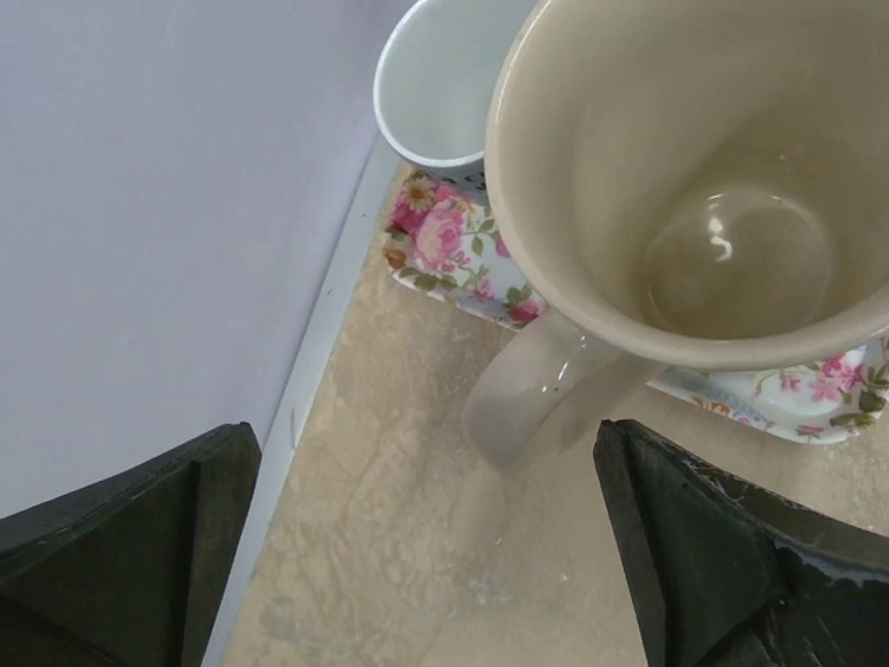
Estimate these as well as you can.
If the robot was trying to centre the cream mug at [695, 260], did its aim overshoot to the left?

Yes

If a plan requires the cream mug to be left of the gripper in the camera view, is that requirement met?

No

